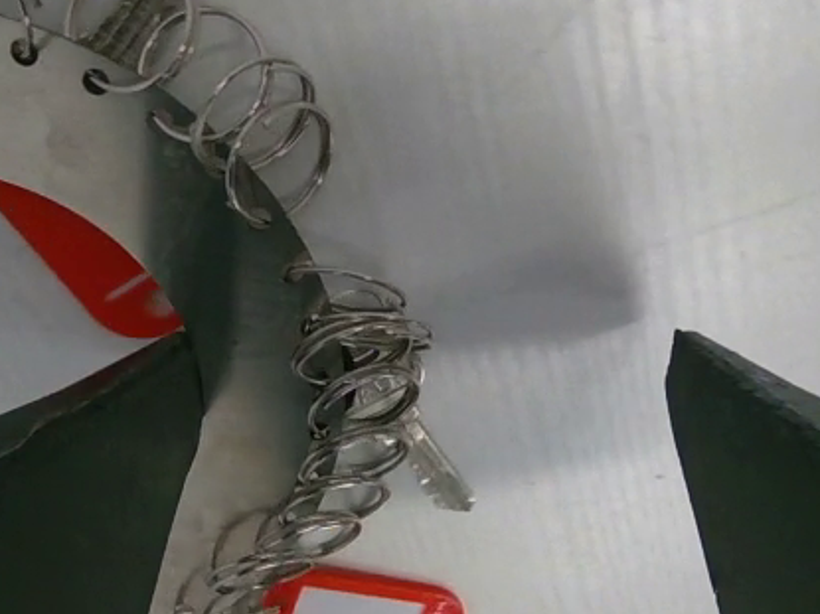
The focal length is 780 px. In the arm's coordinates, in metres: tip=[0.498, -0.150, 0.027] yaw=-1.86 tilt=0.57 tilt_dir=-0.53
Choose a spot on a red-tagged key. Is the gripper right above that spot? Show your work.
Red-tagged key: pixel (346, 613)
Where the gripper would land: (434, 333)
Gap right in the picture ≈ -0.020 m
Gap up in the picture ≈ -0.071 m
Picture right, in the arm's axes = (cos(yaw), sin(yaw)) = (cos(-1.86), sin(-1.86)) = (-0.285, -0.958)
Picture up, in the arm's axes = (-sin(yaw), cos(yaw)) = (0.958, -0.285)
Move = gap right × picture right + gap up × picture up = -0.020 × (-0.285, -0.958) + (-0.071) × (0.958, -0.285) = (-0.062, 0.039) m
Target = tip + move = (0.498, -0.150) + (-0.062, 0.039) = (0.436, -0.111) m
Distance to move = √((-0.062)² + 0.039²) = 0.073 m
Lined up (within 0.02 m)? 0.073 ≥ 0.02, so no
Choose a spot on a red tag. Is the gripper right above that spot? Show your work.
Red tag: pixel (105, 277)
Where the gripper would land: (434, 333)
Gap right in the picture ≈ -0.060 m
Gap up in the picture ≈ 0.016 m
Picture right, in the arm's axes = (cos(yaw), sin(yaw)) = (cos(-1.86), sin(-1.86)) = (-0.285, -0.958)
Picture up, in the arm's axes = (-sin(yaw), cos(yaw)) = (0.958, -0.285)
Move = gap right × picture right + gap up × picture up = -0.060 × (-0.285, -0.958) + 0.016 × (0.958, -0.285) = (0.032, 0.053) m
Target = tip + move = (0.498, -0.150) + (0.032, 0.053) = (0.530, -0.097) m
Distance to move = √(0.032² + 0.053²) = 0.062 m
Lined up (within 0.02 m)? 0.062 ≥ 0.02, so no
